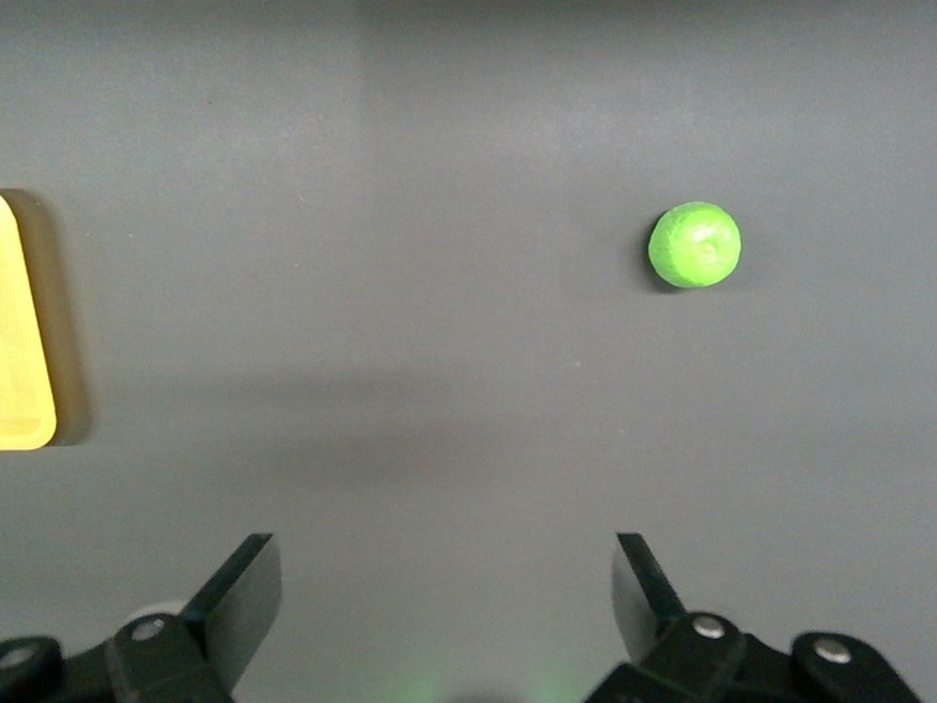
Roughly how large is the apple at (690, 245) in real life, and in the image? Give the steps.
Physical size ≈ 7.7 cm
Edges: (647, 245), (741, 245)
Size in pixels = 741 - 647 = 94 px
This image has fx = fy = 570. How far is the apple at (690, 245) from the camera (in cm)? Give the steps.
Distance from the camera = focal length · physical size / size in pixels = 570 · 7.7 / 94 = 46.7 cm
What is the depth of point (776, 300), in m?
0.54
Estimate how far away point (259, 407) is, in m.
0.59
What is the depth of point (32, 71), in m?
0.51
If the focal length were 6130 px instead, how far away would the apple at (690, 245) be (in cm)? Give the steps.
Distance from the camera = focal length · physical size / size in pixels = 6130 · 7.7 / 94 = 502.1 cm
